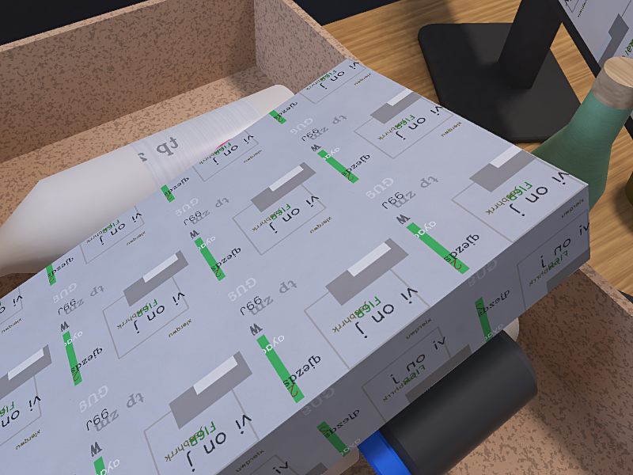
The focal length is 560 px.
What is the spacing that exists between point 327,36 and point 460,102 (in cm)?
20.3

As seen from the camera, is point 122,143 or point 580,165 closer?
point 580,165

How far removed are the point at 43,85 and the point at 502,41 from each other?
1.815 ft

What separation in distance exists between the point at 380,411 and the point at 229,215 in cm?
14.9

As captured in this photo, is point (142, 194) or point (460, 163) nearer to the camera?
point (460, 163)

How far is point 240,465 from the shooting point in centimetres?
23.9

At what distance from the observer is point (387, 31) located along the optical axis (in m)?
0.743

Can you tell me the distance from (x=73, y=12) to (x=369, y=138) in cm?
48.8

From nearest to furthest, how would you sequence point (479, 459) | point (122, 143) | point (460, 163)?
point (460, 163)
point (479, 459)
point (122, 143)

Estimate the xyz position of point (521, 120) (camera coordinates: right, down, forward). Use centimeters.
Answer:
(23.6, -13.5, 64.0)

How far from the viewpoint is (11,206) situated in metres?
0.539

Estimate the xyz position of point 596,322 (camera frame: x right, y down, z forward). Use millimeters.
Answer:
(202, 61, 399)

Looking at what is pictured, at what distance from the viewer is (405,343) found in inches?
9.97

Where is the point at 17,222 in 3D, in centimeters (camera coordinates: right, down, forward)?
(-23.7, -1.2, 44.0)

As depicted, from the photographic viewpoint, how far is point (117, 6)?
0.676m

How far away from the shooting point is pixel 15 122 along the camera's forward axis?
1.794ft

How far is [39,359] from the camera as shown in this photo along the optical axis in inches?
12.70

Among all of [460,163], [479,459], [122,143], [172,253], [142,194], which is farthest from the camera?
[122,143]

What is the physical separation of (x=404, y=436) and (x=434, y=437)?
17 millimetres

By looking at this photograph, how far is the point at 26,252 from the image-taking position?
17.32 inches

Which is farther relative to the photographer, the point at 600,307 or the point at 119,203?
the point at 119,203

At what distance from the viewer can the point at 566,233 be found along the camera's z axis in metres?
0.274

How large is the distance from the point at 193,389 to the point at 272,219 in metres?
0.107
